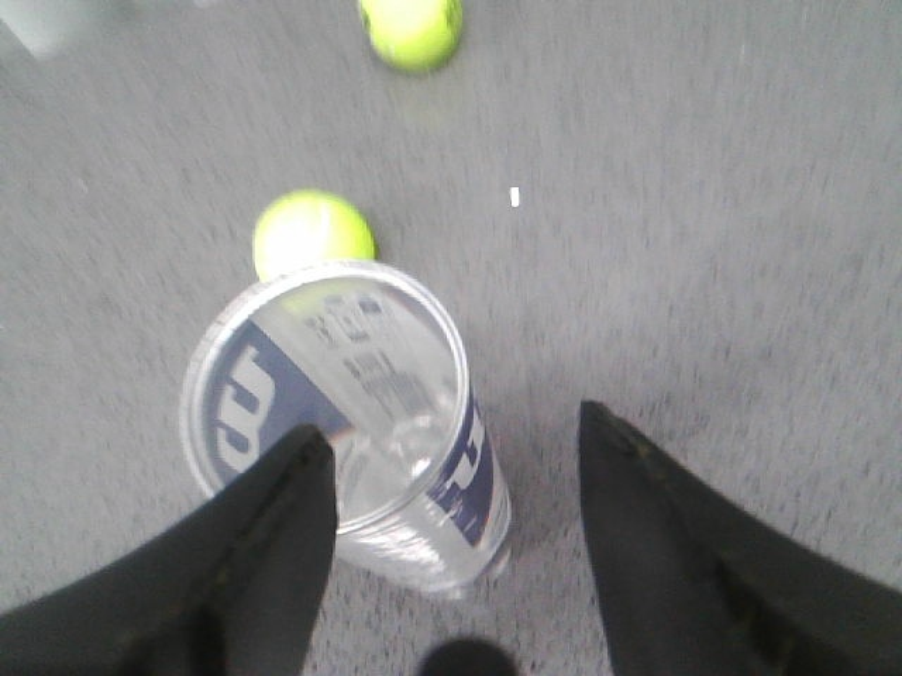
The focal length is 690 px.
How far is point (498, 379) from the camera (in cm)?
39.1
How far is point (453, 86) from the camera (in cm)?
48.8
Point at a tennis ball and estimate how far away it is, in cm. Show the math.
Pixel: (312, 226)
Edge pixels: (252, 241), (362, 219)
Size in pixels = √((362 - 252)² + (241 - 219)²) = 112 px
Real size ≈ 6.2 cm
Distance = focal length · real size / size in pixels = 690 · 6.2 / 112 = 38.2 cm
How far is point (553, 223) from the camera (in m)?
0.430
